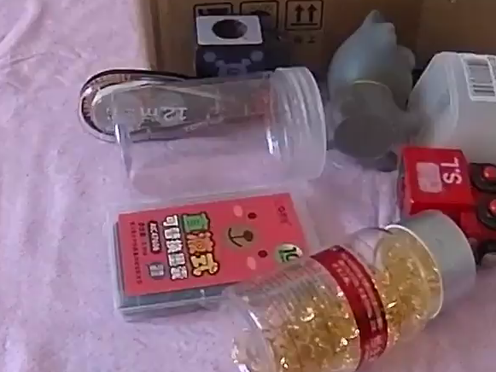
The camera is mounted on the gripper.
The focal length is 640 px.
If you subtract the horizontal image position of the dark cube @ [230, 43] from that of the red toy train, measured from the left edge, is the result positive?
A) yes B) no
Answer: A
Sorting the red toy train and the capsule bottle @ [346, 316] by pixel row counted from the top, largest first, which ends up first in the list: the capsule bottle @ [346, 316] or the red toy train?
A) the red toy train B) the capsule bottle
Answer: B
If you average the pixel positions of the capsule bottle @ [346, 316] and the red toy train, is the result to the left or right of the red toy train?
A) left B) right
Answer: A
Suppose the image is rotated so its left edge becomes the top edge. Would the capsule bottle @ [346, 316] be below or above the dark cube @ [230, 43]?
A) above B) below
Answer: B
